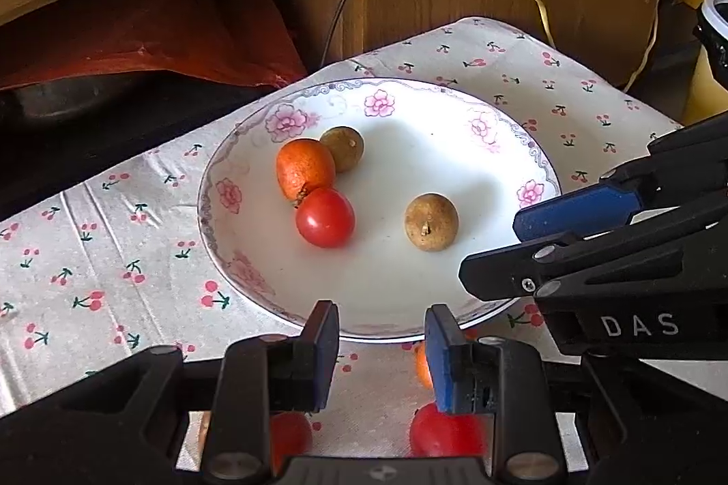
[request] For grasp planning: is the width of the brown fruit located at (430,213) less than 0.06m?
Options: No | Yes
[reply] Yes
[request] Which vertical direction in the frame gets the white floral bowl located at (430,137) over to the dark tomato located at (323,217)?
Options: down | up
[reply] down
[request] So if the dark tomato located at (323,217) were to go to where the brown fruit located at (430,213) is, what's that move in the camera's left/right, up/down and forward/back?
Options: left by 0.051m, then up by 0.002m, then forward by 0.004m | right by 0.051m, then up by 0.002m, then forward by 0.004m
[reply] right by 0.051m, then up by 0.002m, then forward by 0.004m
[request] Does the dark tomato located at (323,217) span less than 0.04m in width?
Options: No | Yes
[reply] Yes
